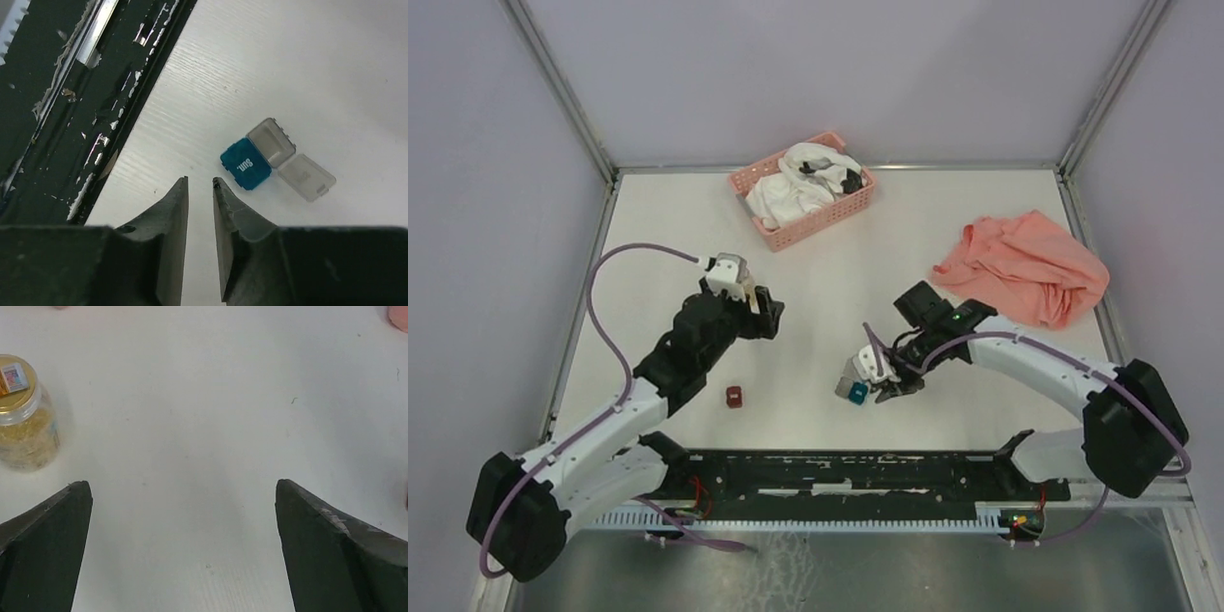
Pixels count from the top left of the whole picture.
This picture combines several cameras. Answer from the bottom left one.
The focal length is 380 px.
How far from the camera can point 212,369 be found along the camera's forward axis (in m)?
0.354

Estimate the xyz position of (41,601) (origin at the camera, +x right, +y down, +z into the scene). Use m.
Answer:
(-0.042, 0.037, 0.097)

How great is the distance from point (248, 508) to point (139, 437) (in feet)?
0.357

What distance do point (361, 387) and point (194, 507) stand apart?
0.221 metres

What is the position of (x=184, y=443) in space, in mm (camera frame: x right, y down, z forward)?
(-17, -13, 323)

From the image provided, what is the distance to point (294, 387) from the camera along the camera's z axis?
1.215ft

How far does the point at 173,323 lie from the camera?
35.9cm

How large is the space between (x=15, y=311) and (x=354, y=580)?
351 millimetres

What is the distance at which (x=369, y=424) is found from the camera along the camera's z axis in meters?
0.378

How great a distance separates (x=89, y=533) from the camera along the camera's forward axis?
11.10 inches

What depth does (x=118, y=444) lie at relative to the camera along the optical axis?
0.309 m

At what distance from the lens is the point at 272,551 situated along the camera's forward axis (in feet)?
1.027

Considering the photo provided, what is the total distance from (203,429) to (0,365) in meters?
0.172

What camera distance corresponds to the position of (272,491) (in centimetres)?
33.0

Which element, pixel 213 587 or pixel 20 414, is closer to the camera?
pixel 20 414

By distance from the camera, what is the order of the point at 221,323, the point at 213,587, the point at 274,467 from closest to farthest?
the point at 213,587
the point at 274,467
the point at 221,323

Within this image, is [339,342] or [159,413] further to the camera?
[339,342]
